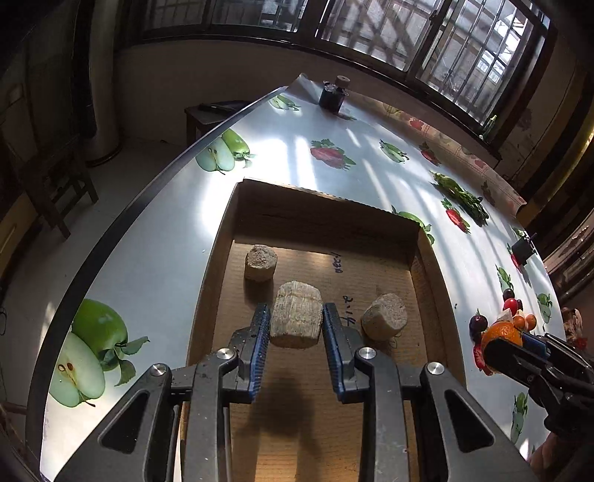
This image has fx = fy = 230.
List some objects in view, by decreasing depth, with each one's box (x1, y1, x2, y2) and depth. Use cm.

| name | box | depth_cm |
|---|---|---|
| wooden stool | [185, 100, 249, 146] | 83.6 |
| black cylindrical container | [319, 76, 350, 114] | 44.5 |
| green vegetable bunch | [433, 172, 489, 226] | 38.1 |
| cardboard box | [187, 179, 465, 482] | 22.0 |
| black plastic part | [322, 303, 369, 403] | 6.3 |
| black plastic part | [223, 303, 271, 403] | 6.3 |

